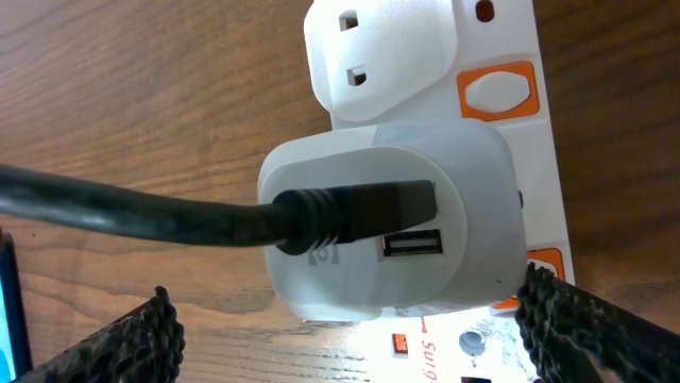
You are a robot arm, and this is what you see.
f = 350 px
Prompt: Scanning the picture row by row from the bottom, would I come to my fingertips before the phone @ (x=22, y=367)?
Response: no

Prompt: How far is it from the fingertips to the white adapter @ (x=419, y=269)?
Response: ~3.2 cm

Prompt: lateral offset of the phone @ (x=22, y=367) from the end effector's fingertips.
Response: left 24.2 cm

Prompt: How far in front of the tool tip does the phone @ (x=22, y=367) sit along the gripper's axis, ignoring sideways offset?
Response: ~10.9 cm

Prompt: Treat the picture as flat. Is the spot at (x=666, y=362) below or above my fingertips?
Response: below

